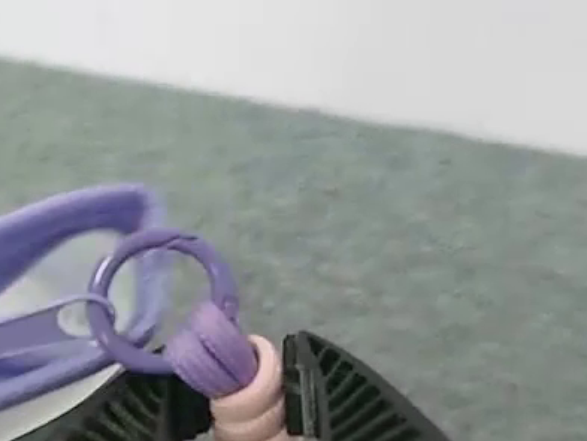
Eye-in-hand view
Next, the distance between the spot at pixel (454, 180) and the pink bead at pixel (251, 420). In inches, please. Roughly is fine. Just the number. 15
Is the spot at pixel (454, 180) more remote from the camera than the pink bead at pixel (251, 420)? Yep.
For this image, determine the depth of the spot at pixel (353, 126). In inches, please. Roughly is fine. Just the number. 20
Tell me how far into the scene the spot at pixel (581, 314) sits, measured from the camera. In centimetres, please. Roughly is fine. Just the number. 39
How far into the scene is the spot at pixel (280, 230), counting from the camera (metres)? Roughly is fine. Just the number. 0.41
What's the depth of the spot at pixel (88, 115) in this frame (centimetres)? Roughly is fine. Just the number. 47
